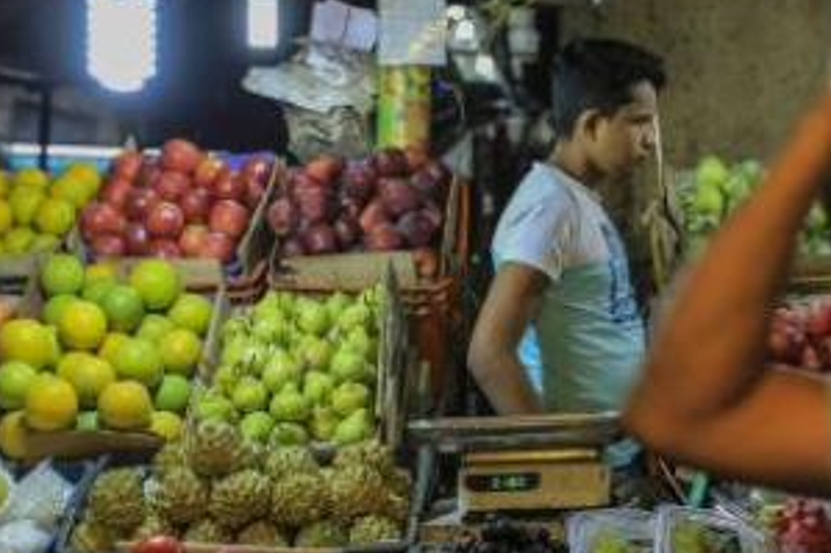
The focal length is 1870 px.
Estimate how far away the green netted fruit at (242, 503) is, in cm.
546.5
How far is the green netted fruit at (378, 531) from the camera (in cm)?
545.3
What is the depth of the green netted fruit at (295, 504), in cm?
547.3
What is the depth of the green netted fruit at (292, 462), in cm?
565.2
